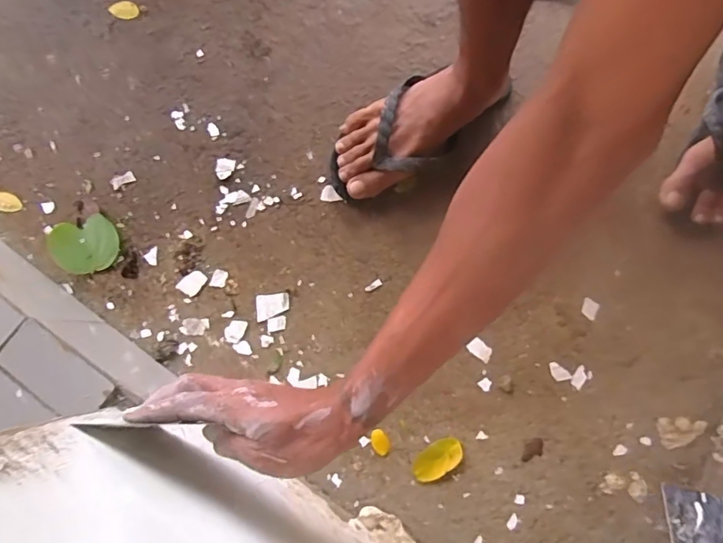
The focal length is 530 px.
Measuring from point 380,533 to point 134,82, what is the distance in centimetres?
58.3

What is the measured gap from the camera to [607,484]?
0.55 meters

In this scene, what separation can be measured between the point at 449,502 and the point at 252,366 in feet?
0.83

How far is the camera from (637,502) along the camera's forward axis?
0.55 metres

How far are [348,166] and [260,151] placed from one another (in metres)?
0.11

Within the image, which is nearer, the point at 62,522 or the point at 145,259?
the point at 62,522

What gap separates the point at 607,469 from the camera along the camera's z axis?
0.56 metres

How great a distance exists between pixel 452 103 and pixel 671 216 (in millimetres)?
299

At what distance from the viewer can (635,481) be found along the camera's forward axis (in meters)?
0.55

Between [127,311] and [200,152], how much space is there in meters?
0.20

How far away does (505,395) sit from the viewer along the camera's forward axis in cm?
57.2

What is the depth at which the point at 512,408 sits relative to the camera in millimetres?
570

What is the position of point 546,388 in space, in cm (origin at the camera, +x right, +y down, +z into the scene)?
(20.1, 12.7, 57.3)

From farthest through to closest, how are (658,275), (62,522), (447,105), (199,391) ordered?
1. (658,275)
2. (447,105)
3. (199,391)
4. (62,522)

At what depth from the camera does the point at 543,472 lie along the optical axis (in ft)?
1.83

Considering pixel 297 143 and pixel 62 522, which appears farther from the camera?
pixel 297 143

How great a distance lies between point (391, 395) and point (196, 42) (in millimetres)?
514

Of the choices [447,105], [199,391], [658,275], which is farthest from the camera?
[658,275]

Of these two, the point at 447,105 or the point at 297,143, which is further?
the point at 297,143

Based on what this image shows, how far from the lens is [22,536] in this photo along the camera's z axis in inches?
8.67

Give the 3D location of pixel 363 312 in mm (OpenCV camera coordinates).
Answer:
(2, 45, 588)

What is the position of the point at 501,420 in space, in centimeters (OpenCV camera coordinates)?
(15.1, 16.0, 56.9)

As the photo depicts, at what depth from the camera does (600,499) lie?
549 millimetres
